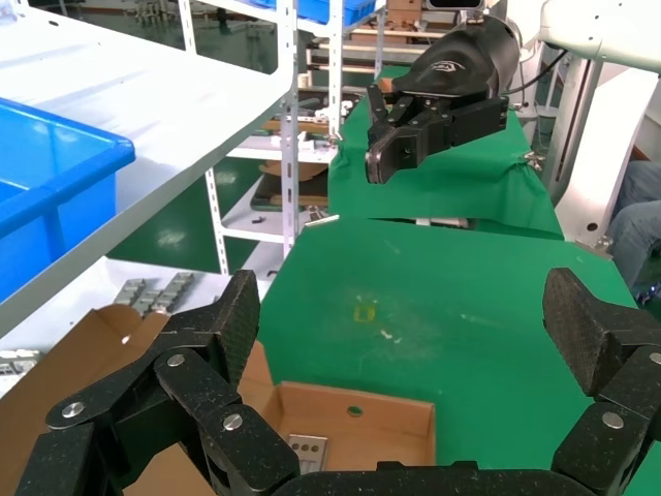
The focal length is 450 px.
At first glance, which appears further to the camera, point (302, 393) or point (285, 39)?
point (285, 39)

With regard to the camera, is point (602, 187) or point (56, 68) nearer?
point (56, 68)

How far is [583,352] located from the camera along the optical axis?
0.122 m

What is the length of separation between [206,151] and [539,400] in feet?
1.598

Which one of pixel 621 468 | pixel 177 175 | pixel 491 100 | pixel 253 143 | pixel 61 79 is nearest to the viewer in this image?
pixel 621 468

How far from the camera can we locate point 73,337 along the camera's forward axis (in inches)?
18.17

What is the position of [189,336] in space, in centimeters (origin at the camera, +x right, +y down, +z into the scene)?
(-3.6, 2.3, 12.0)

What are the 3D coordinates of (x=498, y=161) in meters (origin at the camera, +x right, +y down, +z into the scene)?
(0.475, -0.244, 1.235)

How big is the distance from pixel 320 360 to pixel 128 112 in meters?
0.379

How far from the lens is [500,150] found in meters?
1.258

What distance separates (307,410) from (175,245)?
1.847 m

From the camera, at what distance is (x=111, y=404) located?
0.317 ft

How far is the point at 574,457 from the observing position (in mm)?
72

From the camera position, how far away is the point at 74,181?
0.303 m

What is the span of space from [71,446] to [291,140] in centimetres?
69.3

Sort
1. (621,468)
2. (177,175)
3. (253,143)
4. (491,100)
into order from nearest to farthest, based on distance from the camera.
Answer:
(621,468)
(491,100)
(177,175)
(253,143)

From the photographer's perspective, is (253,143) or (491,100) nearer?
(491,100)

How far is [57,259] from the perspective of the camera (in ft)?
1.032

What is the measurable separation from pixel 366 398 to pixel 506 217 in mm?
1003

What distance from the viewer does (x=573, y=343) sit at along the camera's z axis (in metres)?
0.127

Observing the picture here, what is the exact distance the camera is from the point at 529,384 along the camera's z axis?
0.555m

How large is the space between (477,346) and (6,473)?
521mm

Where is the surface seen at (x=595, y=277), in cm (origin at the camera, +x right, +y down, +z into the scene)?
(45.8, 5.1, 73.7)
